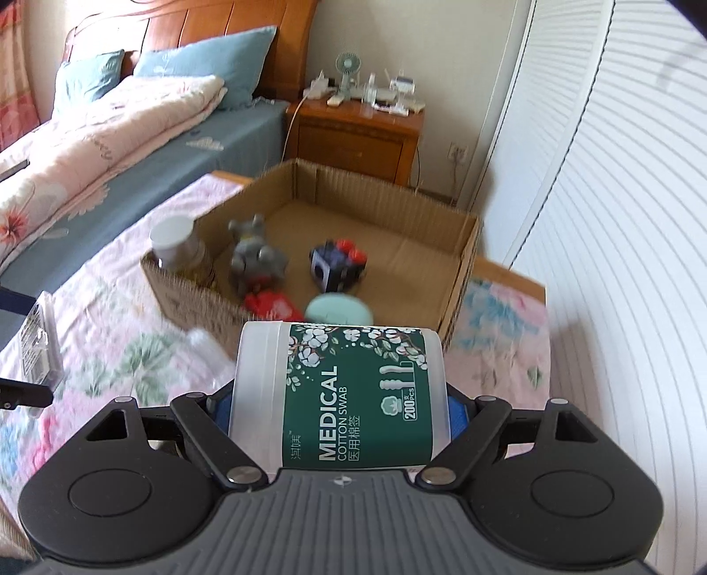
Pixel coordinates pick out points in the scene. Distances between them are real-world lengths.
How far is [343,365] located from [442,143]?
1.499 metres

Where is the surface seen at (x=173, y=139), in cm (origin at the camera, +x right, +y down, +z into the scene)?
(-51.2, -49.6, 81.8)

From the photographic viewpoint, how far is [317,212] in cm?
42.1

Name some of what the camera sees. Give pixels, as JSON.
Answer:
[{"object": "cardboard box", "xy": [459, 274]}]

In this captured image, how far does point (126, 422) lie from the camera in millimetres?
67

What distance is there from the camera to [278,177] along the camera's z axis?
1.266 ft

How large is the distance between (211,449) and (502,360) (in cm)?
30.8

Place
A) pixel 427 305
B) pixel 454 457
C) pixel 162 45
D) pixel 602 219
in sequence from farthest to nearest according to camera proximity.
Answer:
1. pixel 162 45
2. pixel 602 219
3. pixel 427 305
4. pixel 454 457

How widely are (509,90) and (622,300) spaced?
115.8cm

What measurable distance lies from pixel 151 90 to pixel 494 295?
4.149ft

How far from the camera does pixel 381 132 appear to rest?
1.000 metres

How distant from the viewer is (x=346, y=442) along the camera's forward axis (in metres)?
0.097

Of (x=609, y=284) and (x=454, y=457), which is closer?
(x=454, y=457)

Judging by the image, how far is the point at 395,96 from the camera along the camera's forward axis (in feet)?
3.665

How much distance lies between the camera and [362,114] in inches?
39.67

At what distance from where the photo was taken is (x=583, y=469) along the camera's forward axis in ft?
0.159

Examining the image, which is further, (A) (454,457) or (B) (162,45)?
(B) (162,45)

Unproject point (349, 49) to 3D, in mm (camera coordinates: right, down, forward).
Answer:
(30, -1069, 1094)
